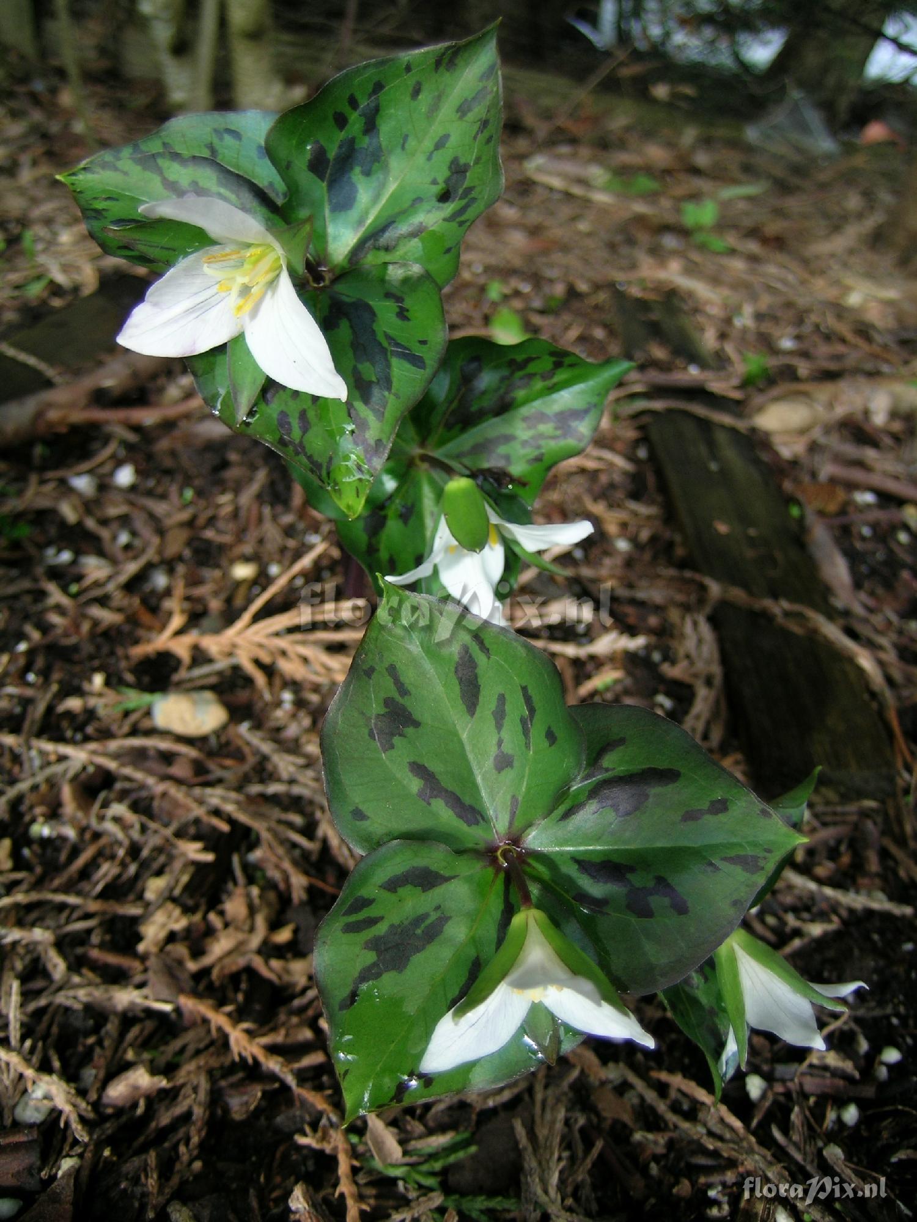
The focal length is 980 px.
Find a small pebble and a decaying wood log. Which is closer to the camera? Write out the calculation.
Small pebble: pixel (189, 713), depth ≈ 38.1 cm
Decaying wood log: pixel (771, 566), depth ≈ 44.6 cm
Depths: 38.1 < 44.6
Closer to the camera: small pebble
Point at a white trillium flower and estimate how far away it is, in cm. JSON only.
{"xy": [232, 299], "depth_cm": 25.8}
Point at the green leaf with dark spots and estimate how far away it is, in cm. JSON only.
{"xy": [650, 849], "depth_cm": 25.1}
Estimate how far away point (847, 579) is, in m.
0.455
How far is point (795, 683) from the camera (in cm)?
40.1
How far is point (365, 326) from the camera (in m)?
0.274
